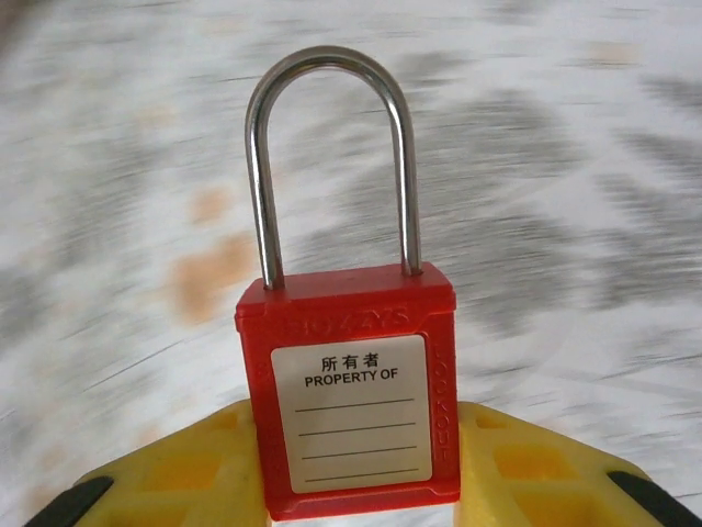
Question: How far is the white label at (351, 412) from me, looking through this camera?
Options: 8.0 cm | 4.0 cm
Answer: 8.0 cm

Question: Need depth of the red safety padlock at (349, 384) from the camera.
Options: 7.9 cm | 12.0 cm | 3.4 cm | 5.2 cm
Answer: 7.9 cm

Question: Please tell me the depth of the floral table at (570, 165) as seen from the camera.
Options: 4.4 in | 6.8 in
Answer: 6.8 in

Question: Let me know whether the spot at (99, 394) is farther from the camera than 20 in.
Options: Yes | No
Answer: No

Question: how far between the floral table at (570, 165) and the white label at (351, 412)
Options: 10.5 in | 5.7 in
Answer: 5.7 in

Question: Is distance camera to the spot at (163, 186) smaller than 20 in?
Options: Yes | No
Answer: Yes

